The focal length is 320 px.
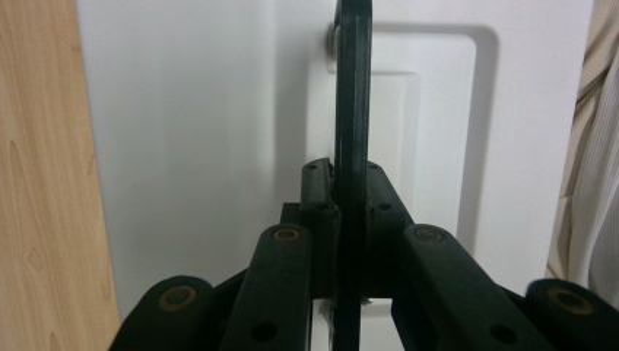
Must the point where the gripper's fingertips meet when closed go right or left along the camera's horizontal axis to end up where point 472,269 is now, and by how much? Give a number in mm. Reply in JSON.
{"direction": "right", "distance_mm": 23}

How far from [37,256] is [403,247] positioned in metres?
0.33

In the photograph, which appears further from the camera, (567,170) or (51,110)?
(567,170)

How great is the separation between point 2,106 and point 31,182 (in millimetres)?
62

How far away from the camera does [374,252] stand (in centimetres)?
7.9

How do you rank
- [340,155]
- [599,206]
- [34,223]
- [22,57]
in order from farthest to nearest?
[599,206] → [34,223] → [22,57] → [340,155]

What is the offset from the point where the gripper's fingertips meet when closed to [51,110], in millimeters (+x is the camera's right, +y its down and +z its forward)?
(-213, -59, 134)

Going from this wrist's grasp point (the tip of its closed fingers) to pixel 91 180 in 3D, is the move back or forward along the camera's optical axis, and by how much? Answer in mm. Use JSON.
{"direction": "forward", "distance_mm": 147}

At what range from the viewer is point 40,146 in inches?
9.97

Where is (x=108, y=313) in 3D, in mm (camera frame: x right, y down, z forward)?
(-184, 126, 288)

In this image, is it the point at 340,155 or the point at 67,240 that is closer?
the point at 340,155

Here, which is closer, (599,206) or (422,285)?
(422,285)

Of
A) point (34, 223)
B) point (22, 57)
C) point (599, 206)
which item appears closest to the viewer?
point (22, 57)

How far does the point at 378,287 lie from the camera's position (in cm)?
8.1

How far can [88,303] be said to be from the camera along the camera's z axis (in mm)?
285

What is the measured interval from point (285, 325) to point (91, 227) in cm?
28.6

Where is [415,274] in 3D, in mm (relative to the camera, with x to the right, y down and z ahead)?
(22, 20, 66)

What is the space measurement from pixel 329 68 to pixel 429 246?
10.7cm

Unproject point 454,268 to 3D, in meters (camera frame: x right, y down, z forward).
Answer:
(0.029, 0.018, 0.063)

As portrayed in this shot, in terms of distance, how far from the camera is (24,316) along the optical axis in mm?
287

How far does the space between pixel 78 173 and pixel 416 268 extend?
0.29 m

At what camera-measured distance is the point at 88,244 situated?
273mm

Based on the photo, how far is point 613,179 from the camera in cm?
27.8

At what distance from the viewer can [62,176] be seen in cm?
25.9

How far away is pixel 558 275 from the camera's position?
33.3 cm

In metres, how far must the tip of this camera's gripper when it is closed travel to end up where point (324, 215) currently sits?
0.04

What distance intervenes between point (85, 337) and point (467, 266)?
35.8 centimetres
